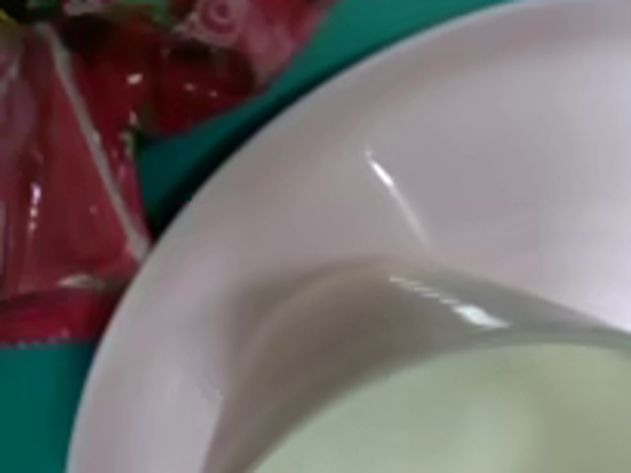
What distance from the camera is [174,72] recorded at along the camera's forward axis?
0.149 metres

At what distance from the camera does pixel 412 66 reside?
166 millimetres

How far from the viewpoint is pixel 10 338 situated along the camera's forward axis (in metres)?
0.165

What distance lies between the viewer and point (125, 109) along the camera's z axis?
0.486ft

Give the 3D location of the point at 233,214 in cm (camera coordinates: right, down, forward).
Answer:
(-1.4, -0.3, 16.6)

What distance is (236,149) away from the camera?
177mm

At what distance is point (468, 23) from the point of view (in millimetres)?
164

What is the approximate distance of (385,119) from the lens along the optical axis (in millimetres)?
170

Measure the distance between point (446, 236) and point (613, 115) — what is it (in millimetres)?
33

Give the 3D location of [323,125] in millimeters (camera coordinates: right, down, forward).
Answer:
(1, -17, 166)

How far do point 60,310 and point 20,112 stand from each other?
0.036 metres

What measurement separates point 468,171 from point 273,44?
0.054m

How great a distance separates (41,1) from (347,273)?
79 mm

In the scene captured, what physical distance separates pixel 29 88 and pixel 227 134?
43mm

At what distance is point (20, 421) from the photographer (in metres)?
0.185

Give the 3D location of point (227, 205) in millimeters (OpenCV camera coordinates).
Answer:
(-15, -5, 165)

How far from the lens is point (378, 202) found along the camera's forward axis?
17.8cm
